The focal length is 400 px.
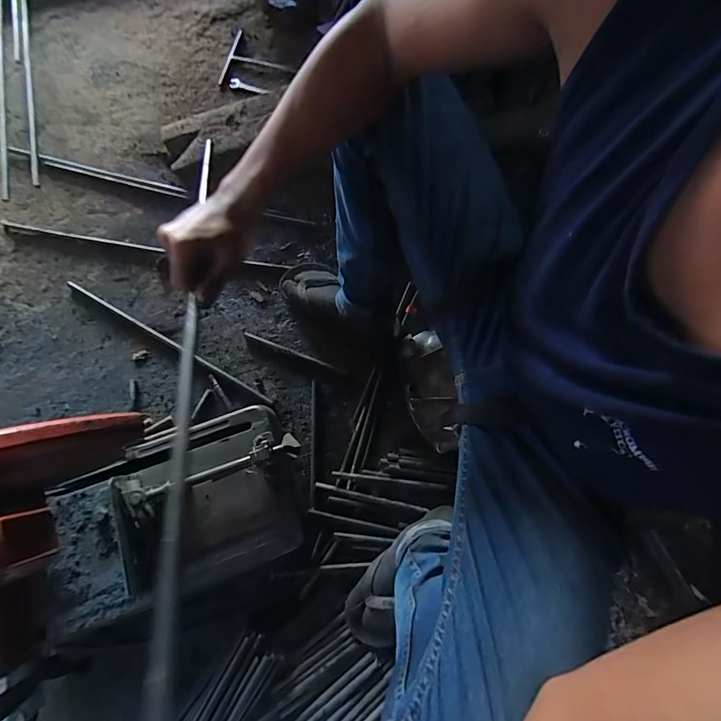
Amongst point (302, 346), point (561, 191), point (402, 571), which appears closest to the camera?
point (561, 191)

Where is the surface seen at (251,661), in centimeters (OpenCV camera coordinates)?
(-17.3, 48.4, 65.0)

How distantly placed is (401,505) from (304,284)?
45.7 centimetres

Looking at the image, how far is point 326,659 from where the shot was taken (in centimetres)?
66.4

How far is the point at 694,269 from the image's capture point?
0.593 feet

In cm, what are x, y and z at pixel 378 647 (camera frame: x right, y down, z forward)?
(3.0, 46.8, 65.2)

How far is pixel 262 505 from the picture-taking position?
688 mm

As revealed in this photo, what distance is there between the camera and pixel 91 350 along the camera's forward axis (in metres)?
0.804

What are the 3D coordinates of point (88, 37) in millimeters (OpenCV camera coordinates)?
(-664, -791, 990)

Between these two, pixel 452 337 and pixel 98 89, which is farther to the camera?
pixel 98 89

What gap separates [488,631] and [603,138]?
1.207 ft

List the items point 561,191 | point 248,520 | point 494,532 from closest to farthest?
1. point 561,191
2. point 494,532
3. point 248,520

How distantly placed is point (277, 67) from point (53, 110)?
523 millimetres

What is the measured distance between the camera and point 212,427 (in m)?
0.705

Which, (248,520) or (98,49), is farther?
(98,49)

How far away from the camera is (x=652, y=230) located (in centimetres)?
19.3

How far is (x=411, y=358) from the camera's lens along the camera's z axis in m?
0.748

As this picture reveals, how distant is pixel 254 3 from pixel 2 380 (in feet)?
3.466

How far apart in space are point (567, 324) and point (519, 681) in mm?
272

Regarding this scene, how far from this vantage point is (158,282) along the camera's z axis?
841 millimetres

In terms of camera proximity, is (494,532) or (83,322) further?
(83,322)

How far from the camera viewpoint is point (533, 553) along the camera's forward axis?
0.366 metres

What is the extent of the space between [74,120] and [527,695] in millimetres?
1286
